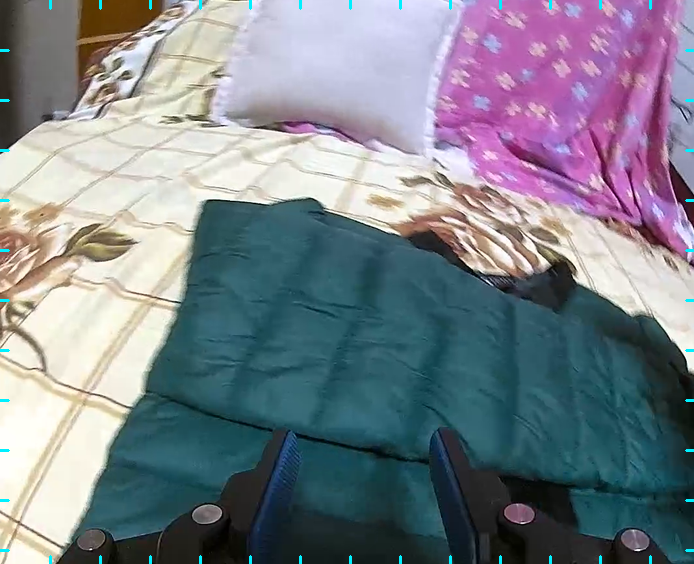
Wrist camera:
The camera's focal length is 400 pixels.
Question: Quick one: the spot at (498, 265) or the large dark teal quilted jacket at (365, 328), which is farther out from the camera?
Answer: Farther: the spot at (498, 265)

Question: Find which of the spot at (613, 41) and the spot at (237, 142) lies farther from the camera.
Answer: The spot at (613, 41) is further away.

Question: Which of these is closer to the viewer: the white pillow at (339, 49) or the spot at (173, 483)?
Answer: Going with the spot at (173, 483).

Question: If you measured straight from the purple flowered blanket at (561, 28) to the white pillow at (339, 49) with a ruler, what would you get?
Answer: Around 52.5cm.

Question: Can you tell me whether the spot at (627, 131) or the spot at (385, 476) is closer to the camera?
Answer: I'd say the spot at (385, 476).

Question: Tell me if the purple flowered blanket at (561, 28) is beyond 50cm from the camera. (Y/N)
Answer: Y

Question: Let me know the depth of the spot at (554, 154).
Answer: Close to 80.3cm.

